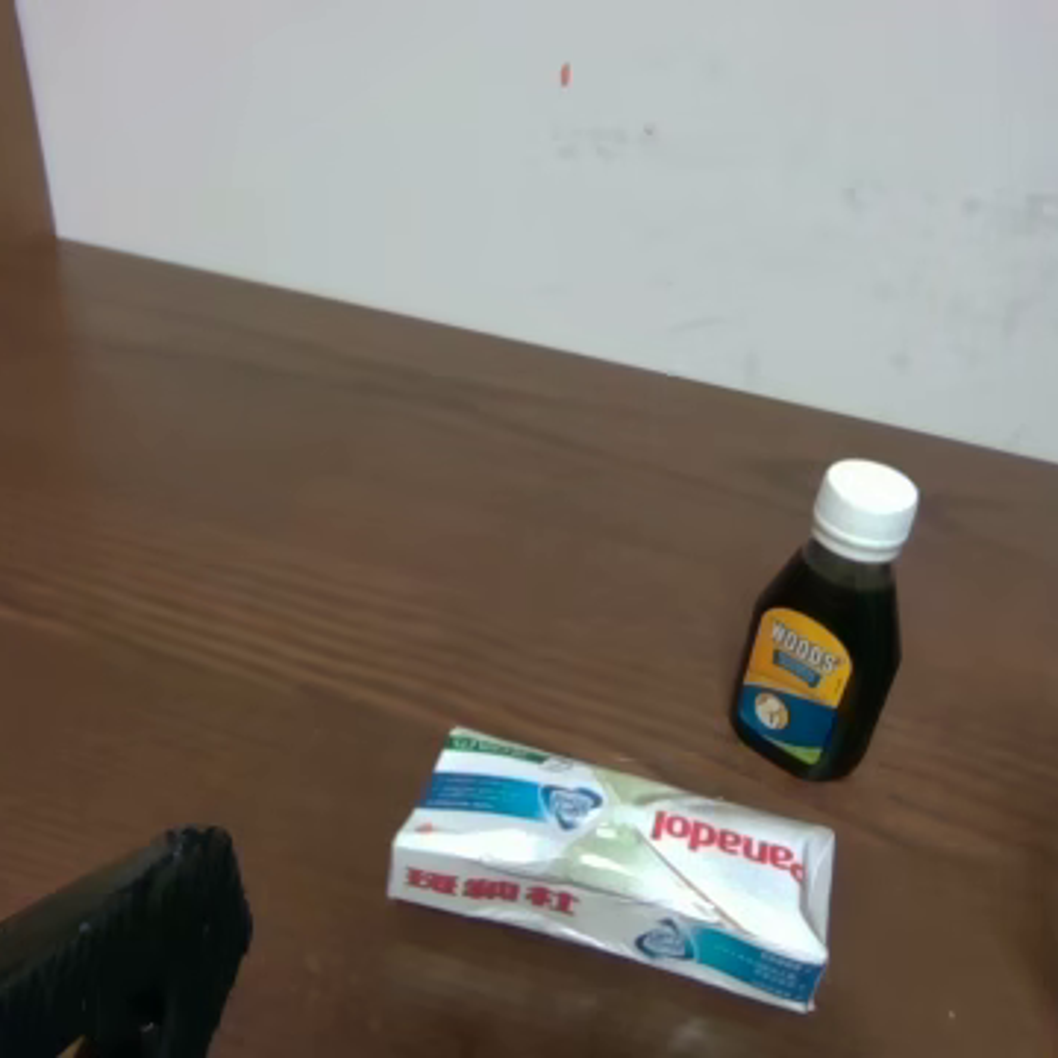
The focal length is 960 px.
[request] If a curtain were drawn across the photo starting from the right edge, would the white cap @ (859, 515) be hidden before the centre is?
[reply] yes
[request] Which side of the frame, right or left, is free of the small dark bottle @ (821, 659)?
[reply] left
